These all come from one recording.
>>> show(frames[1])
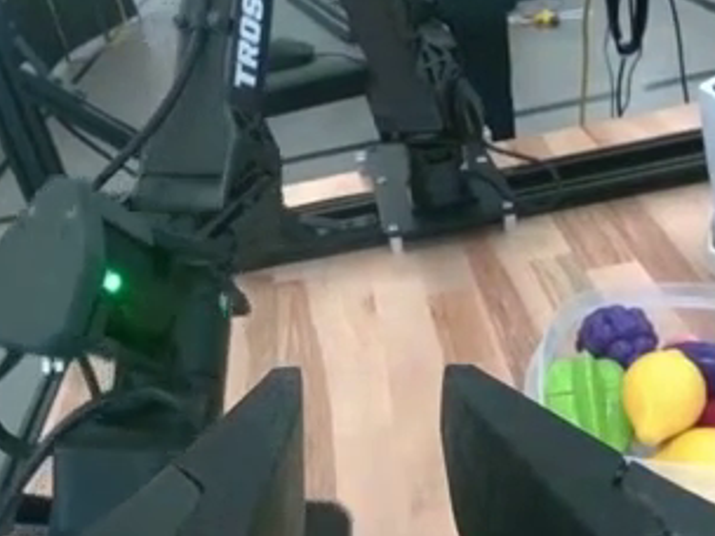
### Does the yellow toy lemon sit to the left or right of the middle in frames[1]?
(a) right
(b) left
(a)

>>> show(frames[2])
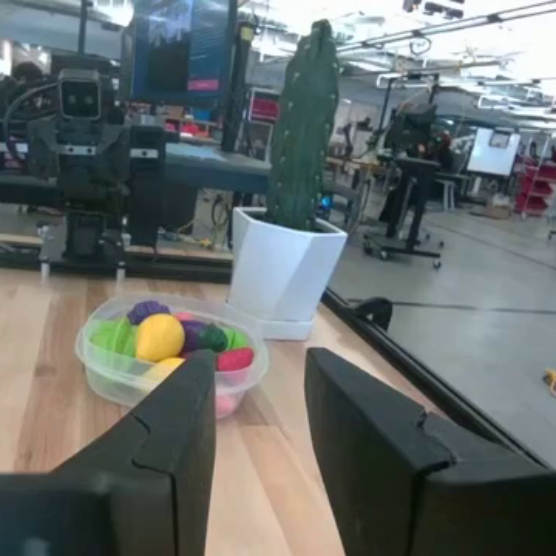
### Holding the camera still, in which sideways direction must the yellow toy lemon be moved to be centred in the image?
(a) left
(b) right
(b)

